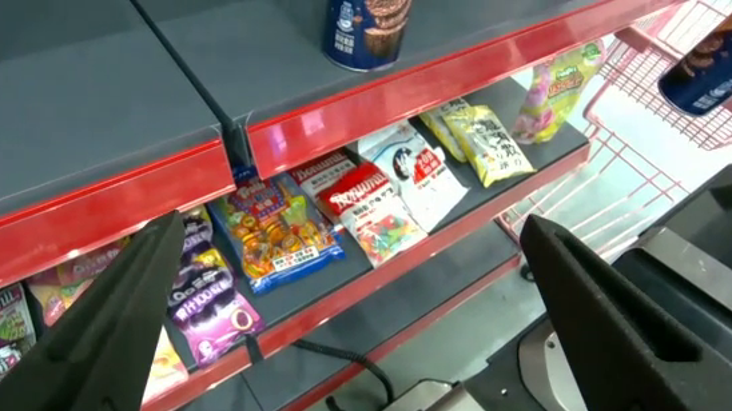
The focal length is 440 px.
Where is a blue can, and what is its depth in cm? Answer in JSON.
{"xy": [366, 22], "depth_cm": 31.6}
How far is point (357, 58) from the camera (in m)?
0.337
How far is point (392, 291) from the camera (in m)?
1.193
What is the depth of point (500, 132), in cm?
93.0
